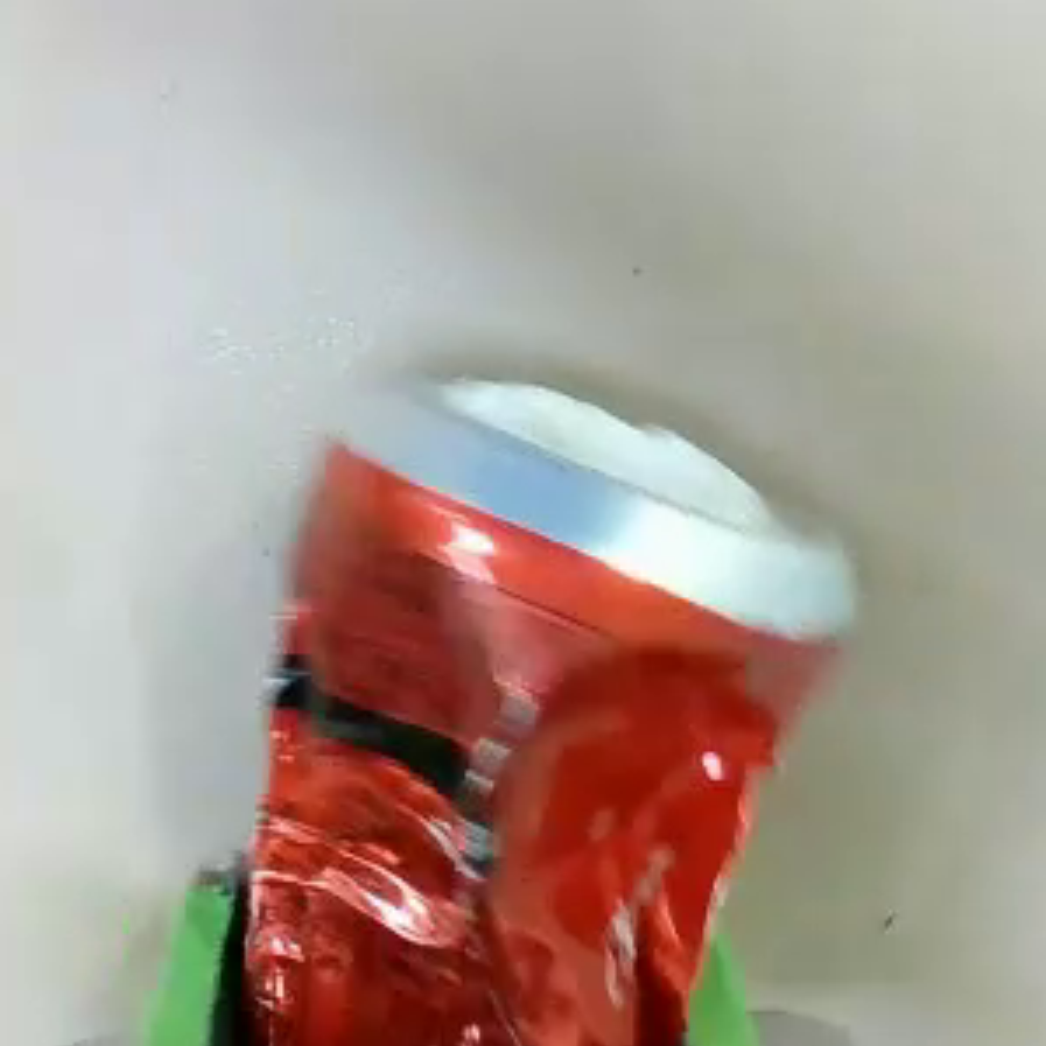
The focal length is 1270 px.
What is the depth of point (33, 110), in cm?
12.8
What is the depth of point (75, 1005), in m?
0.163
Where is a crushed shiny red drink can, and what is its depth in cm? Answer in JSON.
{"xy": [561, 634], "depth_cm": 11.6}
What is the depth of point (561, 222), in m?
0.130
